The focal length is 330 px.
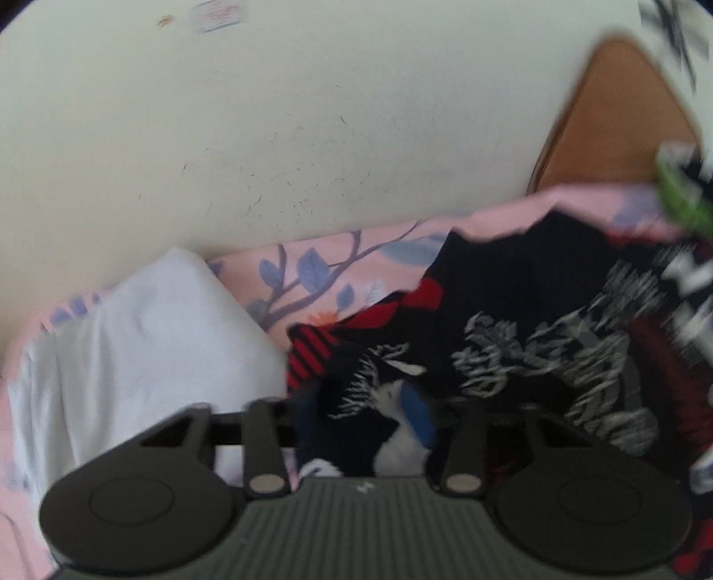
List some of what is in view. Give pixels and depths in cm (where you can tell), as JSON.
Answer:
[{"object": "folded white garment", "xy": [147, 348], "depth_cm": 18.0}, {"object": "pink bed sheet", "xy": [348, 263], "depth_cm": 25.5}, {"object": "dark knitted sweater", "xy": [535, 339]}]

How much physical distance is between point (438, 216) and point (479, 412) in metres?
0.24

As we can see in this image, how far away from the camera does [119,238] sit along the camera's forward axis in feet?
0.79

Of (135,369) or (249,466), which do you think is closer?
(249,466)

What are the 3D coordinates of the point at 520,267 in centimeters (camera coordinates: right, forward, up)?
(10.1, 19.8, 2.4)

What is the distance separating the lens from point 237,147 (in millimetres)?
220

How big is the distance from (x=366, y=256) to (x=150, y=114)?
0.21m

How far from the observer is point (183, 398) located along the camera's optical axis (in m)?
0.15

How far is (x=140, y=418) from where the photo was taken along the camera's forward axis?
14.7 cm

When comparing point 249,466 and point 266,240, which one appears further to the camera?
point 266,240

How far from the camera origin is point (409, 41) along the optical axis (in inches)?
7.32

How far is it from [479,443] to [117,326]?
23.7cm

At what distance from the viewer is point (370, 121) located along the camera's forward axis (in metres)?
0.23

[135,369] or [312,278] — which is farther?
[312,278]

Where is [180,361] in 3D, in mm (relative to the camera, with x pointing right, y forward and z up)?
(-108, 170, -33)

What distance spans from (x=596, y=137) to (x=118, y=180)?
17.69 inches

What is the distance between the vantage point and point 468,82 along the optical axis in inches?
8.47

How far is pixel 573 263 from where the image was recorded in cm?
19.8
